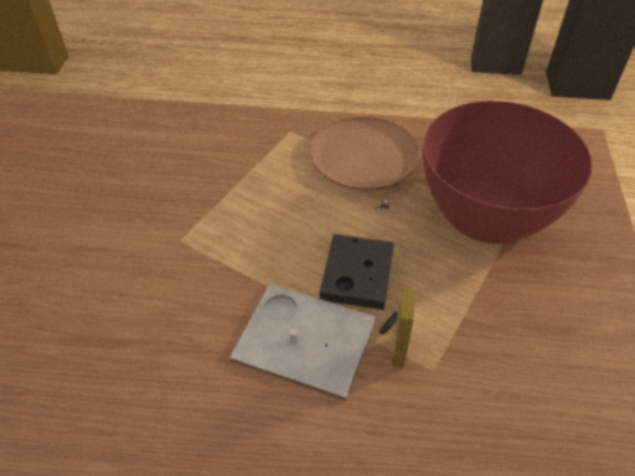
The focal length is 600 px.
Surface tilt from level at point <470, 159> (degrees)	60 degrees
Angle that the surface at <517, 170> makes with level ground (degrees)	59 degrees
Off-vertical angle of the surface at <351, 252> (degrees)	90 degrees
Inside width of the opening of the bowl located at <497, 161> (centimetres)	22.8 centimetres
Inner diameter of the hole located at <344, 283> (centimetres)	2.6 centimetres
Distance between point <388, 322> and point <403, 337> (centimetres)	8.6 centimetres
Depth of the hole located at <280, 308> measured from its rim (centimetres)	0.6 centimetres
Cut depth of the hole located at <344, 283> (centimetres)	1.2 centimetres
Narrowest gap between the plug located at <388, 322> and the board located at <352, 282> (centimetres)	1.4 centimetres
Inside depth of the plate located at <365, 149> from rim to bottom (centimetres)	1.4 centimetres
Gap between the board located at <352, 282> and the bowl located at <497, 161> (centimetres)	8.3 centimetres
